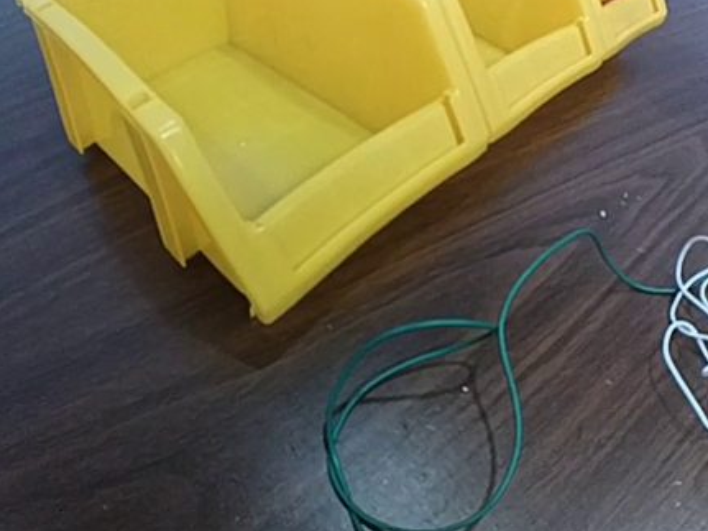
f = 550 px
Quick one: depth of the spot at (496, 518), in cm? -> ~15.8 cm
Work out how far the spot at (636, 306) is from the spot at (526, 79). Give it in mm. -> ~112 mm
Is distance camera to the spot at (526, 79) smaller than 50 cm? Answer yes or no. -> yes
